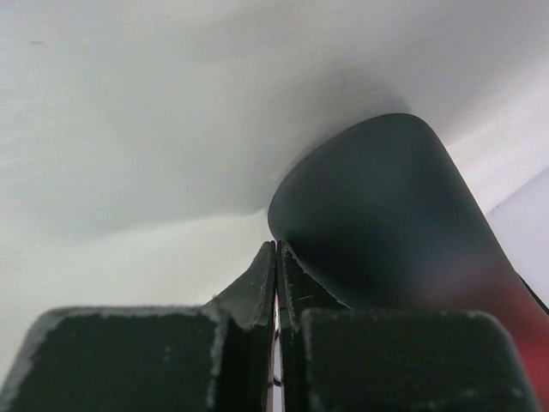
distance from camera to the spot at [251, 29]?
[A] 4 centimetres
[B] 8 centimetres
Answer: B
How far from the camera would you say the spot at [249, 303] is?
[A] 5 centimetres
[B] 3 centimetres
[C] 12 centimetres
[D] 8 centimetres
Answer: D
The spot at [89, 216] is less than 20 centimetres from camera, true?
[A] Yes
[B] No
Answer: A
